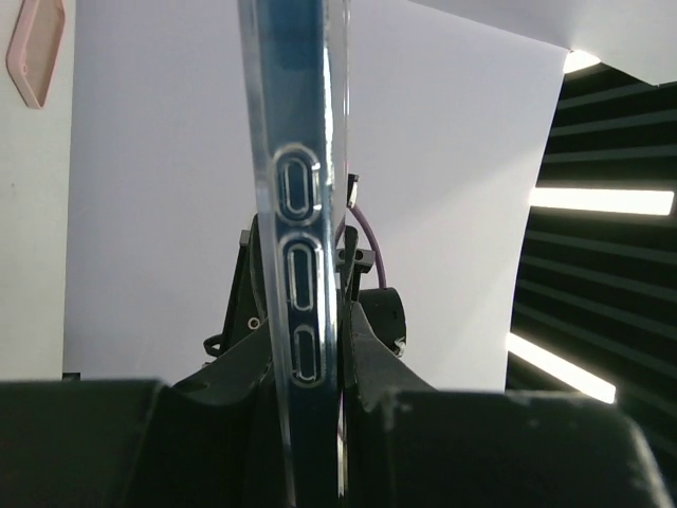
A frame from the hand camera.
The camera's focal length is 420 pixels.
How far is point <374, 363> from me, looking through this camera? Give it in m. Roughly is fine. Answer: Somewhere near 0.09m.
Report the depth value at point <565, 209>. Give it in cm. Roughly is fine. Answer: It's roughly 236cm from the lens.
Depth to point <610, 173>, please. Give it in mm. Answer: 2133mm or so.
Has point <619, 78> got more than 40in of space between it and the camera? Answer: yes
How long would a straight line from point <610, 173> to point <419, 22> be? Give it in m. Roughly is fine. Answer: About 1.84m, straight-line.
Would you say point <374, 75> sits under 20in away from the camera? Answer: no
